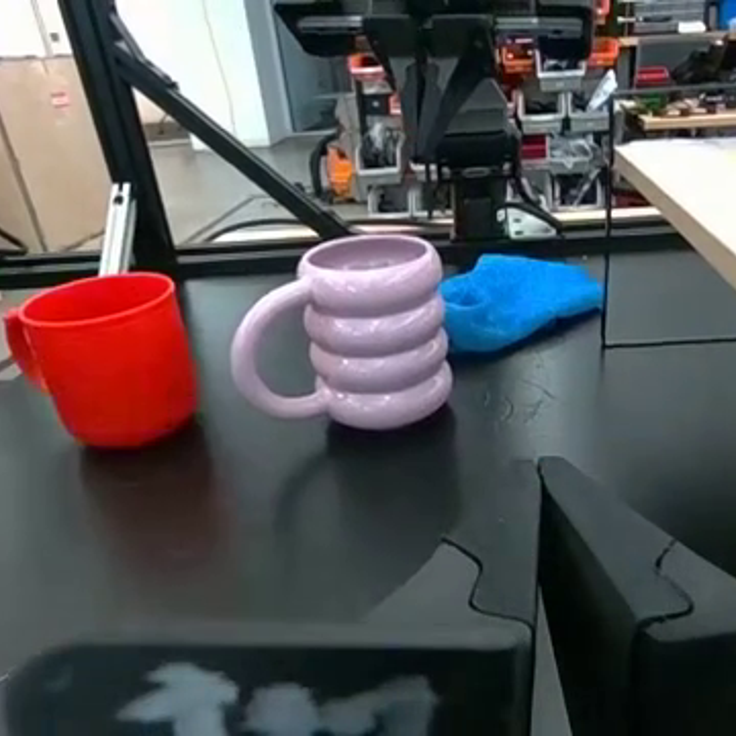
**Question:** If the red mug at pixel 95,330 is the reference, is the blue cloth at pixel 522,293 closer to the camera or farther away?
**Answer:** farther

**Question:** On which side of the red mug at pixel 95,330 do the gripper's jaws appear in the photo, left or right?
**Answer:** right

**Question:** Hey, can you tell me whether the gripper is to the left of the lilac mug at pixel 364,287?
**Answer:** No

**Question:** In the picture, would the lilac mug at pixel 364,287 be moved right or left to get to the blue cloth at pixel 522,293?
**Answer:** right

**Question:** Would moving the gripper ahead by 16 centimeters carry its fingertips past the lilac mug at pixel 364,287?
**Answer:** No

